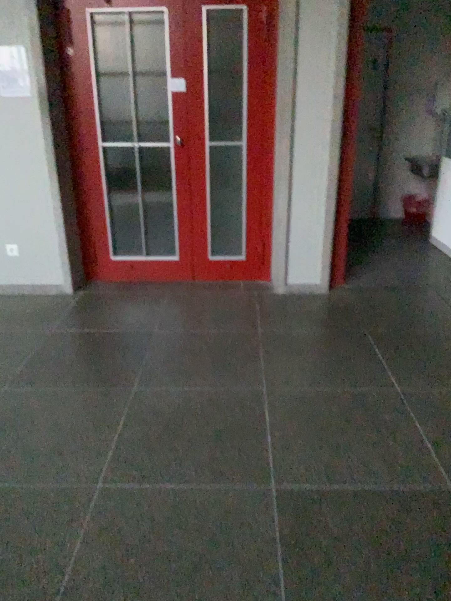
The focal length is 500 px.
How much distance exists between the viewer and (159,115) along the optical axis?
3643 millimetres

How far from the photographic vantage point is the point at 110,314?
3.43 m

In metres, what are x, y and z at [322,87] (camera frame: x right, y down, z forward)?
(0.65, -1.38, 3.33)

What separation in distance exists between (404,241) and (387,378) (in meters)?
2.66

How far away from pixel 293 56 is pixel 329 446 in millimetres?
2458

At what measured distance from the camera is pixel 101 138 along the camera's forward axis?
146 inches

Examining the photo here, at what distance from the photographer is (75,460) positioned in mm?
2057

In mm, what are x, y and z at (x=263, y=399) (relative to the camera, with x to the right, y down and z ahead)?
(189, 516, 2453)

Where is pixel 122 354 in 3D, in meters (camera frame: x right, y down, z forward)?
(-0.59, 0.35, 2.89)

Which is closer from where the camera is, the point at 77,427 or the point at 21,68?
the point at 77,427

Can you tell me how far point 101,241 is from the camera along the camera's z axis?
13.1 feet

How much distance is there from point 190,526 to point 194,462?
325 mm

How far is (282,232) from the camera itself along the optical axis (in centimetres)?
368

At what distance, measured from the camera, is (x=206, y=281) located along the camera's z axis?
403 centimetres

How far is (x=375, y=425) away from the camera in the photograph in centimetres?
226

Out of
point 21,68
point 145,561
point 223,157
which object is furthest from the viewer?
point 223,157

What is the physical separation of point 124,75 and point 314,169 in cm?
150

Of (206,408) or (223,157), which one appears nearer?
(206,408)

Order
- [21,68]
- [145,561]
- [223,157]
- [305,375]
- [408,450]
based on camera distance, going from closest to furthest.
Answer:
[145,561], [408,450], [305,375], [21,68], [223,157]

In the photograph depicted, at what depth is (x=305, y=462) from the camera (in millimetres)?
2035

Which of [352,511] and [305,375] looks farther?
[305,375]

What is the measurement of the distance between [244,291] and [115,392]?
157 centimetres

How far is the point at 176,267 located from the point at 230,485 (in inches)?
93.6
